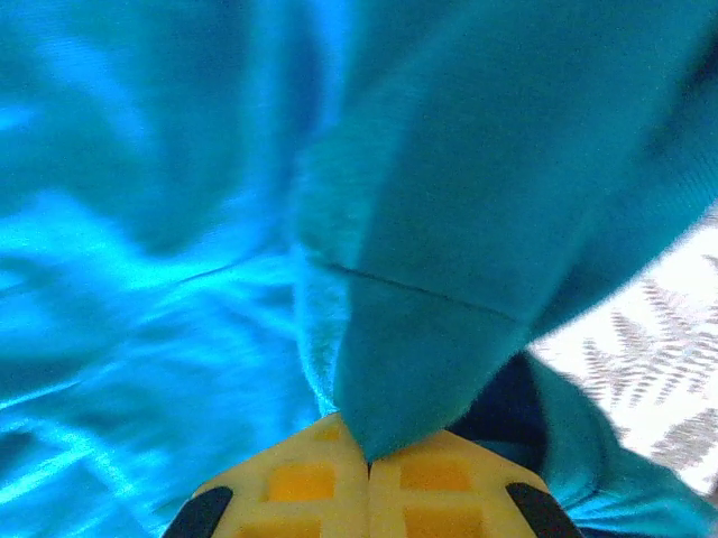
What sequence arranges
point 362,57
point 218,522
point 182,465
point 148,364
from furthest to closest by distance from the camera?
point 182,465 → point 148,364 → point 362,57 → point 218,522

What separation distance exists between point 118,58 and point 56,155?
0.03 metres

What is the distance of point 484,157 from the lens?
0.13 meters

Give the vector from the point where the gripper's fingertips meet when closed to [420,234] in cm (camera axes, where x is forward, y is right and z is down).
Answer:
(3.3, 1.5, -4.5)

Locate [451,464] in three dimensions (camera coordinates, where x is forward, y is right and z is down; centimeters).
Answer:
(7.0, 1.4, 3.2)

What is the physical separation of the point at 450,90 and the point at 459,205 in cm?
3.2

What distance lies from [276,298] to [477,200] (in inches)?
2.89

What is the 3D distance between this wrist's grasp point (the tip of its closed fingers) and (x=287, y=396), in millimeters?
83

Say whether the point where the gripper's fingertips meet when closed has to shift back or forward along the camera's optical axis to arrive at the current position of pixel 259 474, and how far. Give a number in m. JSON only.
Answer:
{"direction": "back", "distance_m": 0.027}

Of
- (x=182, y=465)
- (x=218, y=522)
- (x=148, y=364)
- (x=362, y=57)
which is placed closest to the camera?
(x=218, y=522)

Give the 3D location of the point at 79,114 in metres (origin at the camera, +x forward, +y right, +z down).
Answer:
(0.113, -0.074, -0.040)

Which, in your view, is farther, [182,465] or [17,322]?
[182,465]

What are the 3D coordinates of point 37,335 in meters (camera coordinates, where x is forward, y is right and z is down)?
(0.135, -0.102, 0.021)

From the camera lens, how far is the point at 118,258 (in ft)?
0.43

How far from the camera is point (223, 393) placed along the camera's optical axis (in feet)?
0.54

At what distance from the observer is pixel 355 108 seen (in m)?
0.12

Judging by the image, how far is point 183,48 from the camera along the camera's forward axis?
0.11 meters

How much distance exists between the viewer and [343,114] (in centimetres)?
12.6

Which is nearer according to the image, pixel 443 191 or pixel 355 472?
pixel 355 472

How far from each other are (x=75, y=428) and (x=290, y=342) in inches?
3.18

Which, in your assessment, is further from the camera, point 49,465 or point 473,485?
point 49,465

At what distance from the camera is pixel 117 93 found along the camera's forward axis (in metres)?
0.11

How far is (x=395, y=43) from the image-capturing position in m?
0.12

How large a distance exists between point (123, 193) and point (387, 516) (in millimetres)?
110

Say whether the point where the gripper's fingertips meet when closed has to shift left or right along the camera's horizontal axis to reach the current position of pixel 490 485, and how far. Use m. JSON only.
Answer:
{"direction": "right", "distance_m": 0.017}

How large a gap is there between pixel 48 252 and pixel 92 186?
0.03m

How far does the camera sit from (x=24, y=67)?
10.5 cm
